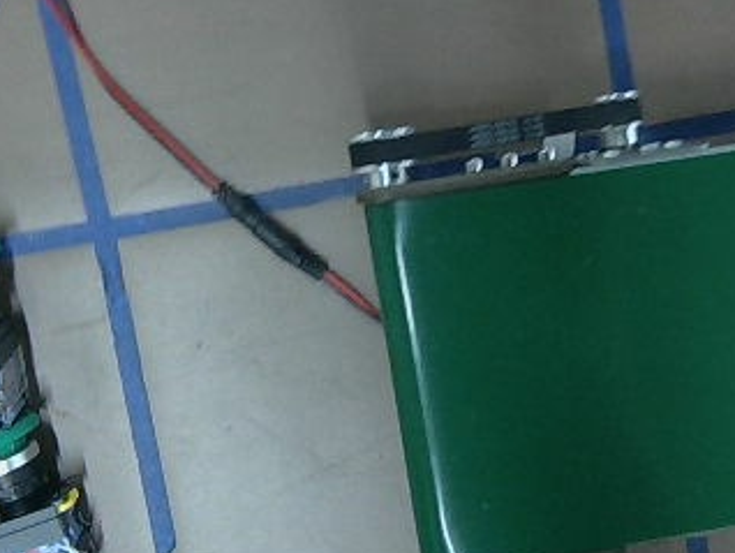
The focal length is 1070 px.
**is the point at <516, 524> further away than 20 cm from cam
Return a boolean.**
True

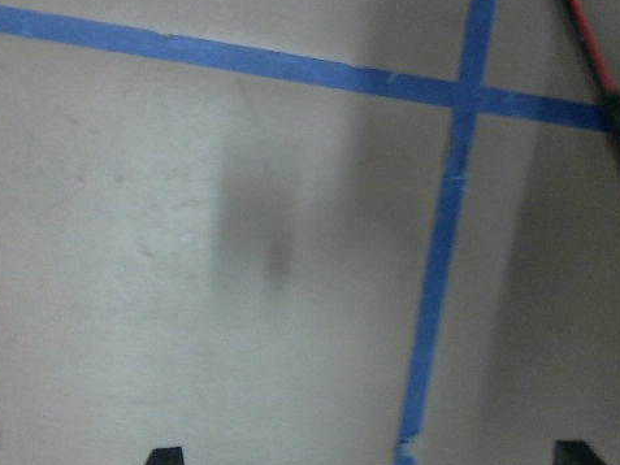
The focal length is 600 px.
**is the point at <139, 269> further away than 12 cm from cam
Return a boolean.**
True

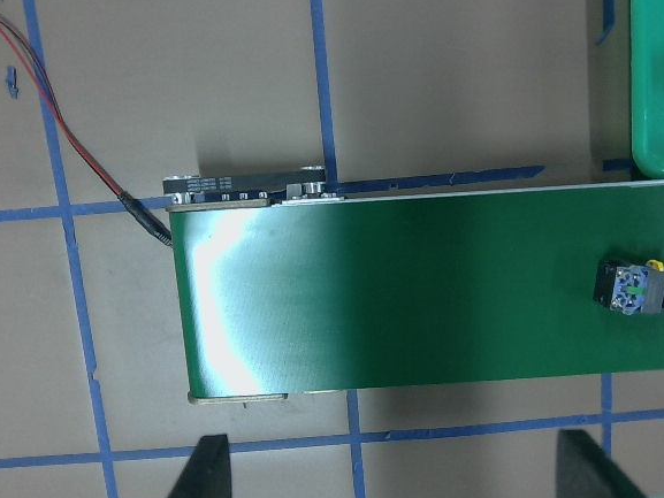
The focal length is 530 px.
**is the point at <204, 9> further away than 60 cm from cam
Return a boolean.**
False

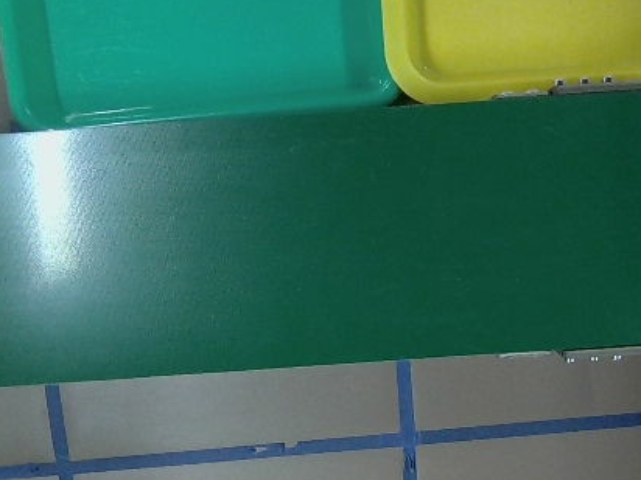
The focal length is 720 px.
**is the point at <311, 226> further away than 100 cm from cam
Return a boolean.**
False

